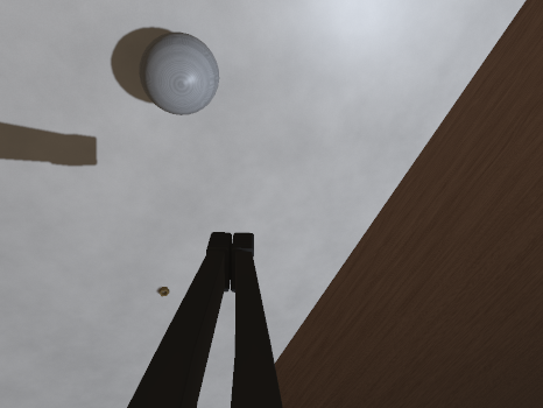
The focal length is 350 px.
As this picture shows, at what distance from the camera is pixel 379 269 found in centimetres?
155.4

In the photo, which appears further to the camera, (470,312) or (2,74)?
(470,312)

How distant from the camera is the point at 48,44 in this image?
0.248 m

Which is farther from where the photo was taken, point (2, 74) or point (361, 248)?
point (361, 248)

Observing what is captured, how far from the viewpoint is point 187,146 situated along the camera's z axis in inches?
12.37

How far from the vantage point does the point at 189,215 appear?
353 mm

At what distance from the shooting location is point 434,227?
1.498 metres

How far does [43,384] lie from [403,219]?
4.251 ft

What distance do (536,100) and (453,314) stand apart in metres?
1.129

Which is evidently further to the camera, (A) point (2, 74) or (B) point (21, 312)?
(B) point (21, 312)

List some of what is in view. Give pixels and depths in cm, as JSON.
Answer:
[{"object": "ball", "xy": [178, 74], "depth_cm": 22.9}]

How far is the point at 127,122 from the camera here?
29.1 cm

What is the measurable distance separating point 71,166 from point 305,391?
1976mm

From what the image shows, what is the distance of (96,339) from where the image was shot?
0.410 m

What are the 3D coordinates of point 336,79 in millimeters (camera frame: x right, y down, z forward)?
(58, -112, 317)

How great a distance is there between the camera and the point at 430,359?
2089 millimetres

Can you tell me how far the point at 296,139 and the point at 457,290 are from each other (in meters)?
1.774

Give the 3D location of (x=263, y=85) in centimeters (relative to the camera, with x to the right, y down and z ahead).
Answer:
(-0.7, -10.2, 30.3)
